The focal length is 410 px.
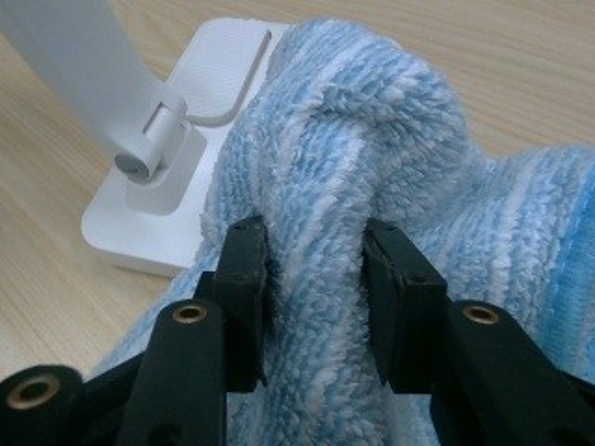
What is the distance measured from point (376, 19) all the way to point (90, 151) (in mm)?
200

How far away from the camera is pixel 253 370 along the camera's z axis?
0.238ft

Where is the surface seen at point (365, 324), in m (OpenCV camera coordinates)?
(0.014, 0.021, 0.083)

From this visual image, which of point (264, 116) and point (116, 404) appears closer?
point (116, 404)

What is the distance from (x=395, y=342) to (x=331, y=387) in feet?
0.055

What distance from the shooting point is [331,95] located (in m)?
0.090

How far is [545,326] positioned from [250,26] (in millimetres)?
183

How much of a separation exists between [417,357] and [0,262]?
17.9 centimetres

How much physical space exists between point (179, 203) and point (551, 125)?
0.187m

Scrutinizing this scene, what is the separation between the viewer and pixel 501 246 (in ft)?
0.302

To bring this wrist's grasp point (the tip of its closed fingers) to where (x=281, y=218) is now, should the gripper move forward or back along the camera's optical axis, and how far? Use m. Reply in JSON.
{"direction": "back", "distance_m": 0.024}

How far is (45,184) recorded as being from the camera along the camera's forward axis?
194 millimetres

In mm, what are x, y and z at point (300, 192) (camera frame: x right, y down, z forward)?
(0, -7, 88)

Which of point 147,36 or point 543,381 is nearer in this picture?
point 543,381

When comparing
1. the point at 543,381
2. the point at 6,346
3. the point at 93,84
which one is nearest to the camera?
the point at 543,381

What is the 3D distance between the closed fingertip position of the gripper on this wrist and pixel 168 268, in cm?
6.9

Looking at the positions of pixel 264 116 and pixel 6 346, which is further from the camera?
pixel 6 346

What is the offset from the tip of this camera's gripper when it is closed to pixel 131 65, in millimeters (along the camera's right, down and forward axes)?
(-60, -61, 24)

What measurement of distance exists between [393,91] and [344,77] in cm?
1.1

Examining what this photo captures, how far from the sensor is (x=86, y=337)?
0.148 metres

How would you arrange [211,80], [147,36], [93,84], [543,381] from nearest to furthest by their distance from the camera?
[543,381]
[93,84]
[211,80]
[147,36]

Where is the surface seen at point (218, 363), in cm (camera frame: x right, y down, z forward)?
(-1.1, 1.9, 5.5)

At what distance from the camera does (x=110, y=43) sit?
0.413 ft

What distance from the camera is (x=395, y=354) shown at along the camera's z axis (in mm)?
73

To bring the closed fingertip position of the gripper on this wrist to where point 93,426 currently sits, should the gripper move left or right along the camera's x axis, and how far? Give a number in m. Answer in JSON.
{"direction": "left", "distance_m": 0.031}

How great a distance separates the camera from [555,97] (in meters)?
0.223

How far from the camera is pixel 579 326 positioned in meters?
0.090
